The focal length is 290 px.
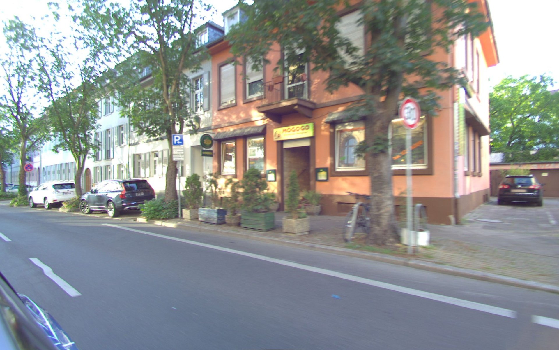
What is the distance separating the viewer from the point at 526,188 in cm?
1357

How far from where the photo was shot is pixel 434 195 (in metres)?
8.69

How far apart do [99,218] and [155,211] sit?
12.0 feet

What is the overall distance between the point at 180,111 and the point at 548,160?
2826 centimetres

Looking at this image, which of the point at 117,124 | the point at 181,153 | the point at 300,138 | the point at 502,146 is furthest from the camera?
the point at 502,146

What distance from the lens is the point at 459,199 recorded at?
27.6ft

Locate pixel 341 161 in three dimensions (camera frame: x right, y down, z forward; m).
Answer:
(2.59, -0.49, 11.30)

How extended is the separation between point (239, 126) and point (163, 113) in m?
4.61

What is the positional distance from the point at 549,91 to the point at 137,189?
40.3m

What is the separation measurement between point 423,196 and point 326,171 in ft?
11.5

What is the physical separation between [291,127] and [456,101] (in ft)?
19.1

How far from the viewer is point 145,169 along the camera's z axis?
821 inches

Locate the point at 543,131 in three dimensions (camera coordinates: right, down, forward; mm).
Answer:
(27788, -4318, 30116)

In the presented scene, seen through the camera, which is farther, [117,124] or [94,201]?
[117,124]

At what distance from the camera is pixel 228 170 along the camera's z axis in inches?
603

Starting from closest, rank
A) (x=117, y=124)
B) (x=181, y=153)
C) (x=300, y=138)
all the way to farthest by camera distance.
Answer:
(x=181, y=153) < (x=300, y=138) < (x=117, y=124)

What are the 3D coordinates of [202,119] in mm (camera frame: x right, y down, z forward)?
(-4136, -3006, 16465)

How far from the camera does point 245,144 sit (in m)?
14.1

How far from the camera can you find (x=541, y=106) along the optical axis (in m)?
33.1

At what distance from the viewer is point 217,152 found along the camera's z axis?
15.6 meters

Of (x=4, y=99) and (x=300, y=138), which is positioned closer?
(x=300, y=138)

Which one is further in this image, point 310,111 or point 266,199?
point 310,111

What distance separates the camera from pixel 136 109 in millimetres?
11139
